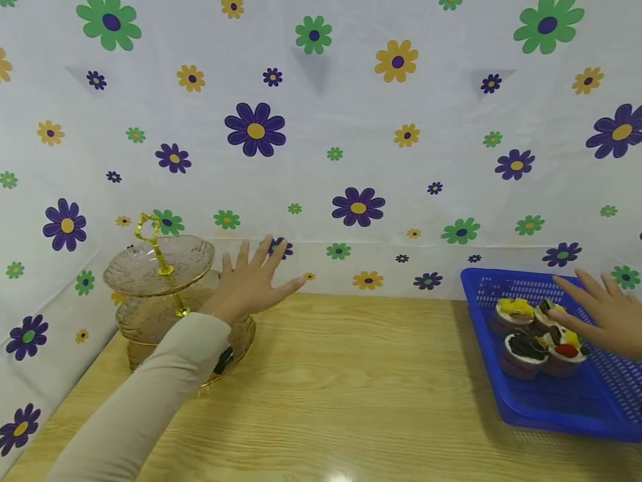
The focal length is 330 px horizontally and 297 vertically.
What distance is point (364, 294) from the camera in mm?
773

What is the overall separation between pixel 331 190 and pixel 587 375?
572 millimetres

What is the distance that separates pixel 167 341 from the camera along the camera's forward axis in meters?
0.355

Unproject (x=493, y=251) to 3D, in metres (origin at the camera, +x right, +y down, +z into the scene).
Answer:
(0.354, 0.023, 0.675)

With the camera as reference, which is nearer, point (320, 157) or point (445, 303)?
point (320, 157)

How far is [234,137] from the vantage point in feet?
1.776

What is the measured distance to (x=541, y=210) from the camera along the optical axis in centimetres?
61.1

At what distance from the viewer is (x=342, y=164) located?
22.20 inches

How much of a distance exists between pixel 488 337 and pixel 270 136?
0.513m

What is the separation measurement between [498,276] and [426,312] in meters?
0.177

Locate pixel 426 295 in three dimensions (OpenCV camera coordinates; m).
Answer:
(0.245, 0.141, 0.765)

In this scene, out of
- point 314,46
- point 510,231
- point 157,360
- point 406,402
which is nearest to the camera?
point 157,360

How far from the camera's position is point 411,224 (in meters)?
0.631

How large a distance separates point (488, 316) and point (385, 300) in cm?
21.5

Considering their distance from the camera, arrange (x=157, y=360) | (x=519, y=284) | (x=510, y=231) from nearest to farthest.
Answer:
1. (x=157, y=360)
2. (x=510, y=231)
3. (x=519, y=284)

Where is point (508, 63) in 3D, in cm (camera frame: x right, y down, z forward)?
(26.6, -28.0, 46.8)

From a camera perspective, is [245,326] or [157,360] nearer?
[157,360]

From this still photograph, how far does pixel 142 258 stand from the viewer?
0.540m

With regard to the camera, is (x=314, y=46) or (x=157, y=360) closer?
(x=157, y=360)

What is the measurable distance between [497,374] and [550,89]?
1.556 feet

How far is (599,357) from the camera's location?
0.583m

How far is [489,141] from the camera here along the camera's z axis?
1.747 feet

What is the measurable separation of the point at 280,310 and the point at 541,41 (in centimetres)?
67.2
